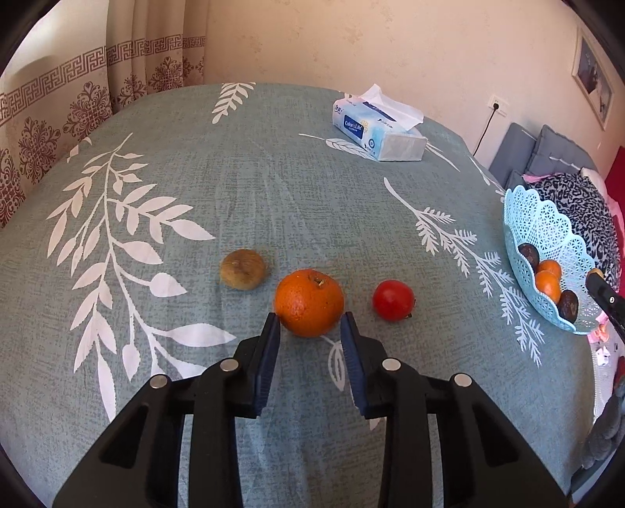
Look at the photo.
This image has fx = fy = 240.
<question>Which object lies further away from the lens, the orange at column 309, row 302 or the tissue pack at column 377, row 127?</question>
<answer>tissue pack</answer>
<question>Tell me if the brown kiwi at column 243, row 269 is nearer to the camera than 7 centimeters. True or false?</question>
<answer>False.</answer>
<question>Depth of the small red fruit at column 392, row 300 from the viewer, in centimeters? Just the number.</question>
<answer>14.0</answer>
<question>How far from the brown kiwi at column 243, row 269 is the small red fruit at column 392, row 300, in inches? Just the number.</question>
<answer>3.6</answer>
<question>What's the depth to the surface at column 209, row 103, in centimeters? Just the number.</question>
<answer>32.4</answer>
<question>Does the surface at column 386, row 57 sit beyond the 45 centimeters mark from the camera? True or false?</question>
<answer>True.</answer>
